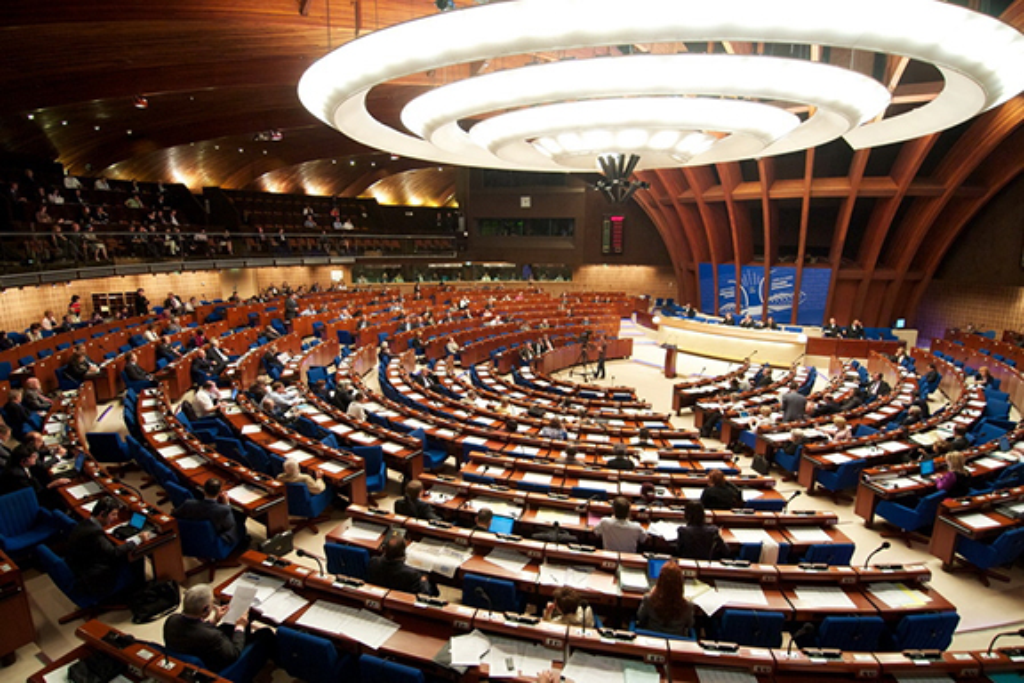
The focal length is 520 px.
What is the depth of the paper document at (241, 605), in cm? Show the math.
Endpoints: (249, 582), (232, 624)
Physical size ≈ 34.8 cm
Size in pixels = √((249 - 232)² + (624 - 582)²) = 45 px
Distance from the camera = focal length × physical size / size in pixels = 520 × 34.8 / 45 = 402.1 cm
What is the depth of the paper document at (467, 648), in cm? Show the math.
Endpoints: (449, 648), (490, 648)
Physical size ≈ 30.5 cm
Size in pixels = 490 - 449 = 41 px
Distance from the camera = focal length × physical size / size in pixels = 520 × 30.5 / 41 = 386.8 cm
